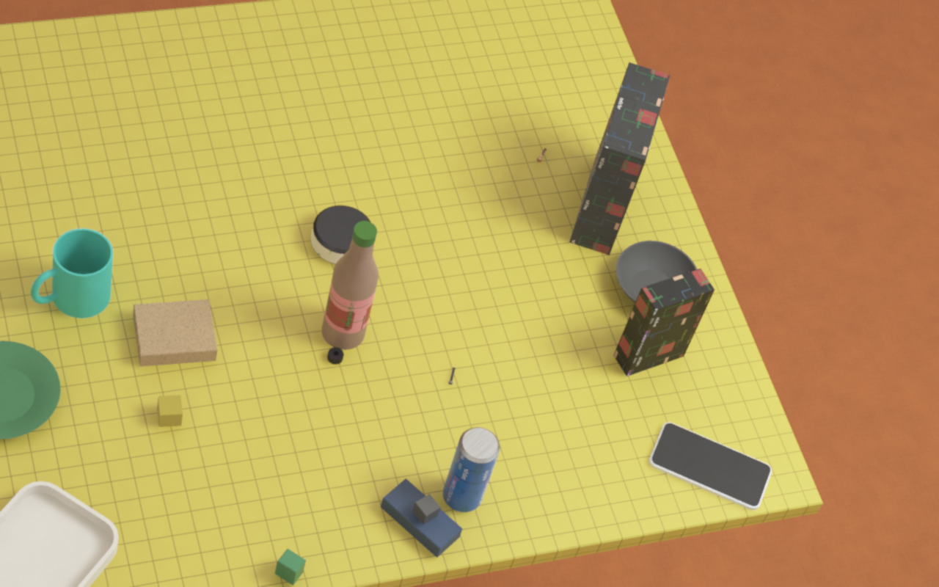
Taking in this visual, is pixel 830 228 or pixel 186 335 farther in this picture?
pixel 830 228

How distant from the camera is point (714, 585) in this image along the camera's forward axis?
366.9cm

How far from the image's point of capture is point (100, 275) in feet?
8.866

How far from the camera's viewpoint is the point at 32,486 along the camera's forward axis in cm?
258.2

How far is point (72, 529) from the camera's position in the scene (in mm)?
2579

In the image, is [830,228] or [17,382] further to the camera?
[830,228]

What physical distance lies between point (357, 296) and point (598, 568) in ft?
3.675

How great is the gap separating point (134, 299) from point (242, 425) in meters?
0.242

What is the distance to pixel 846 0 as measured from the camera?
4.597m

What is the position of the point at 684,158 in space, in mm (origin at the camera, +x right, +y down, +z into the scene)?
(440, -278, 4242)

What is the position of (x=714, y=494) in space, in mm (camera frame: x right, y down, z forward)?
(329, 269, 2776)

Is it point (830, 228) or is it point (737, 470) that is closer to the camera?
point (737, 470)

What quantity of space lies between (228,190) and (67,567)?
0.637 m

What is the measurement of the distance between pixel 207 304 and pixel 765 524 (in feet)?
4.543

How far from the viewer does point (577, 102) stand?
314.6 centimetres

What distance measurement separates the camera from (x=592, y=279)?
2.954 meters

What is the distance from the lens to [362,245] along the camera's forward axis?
2.643 m
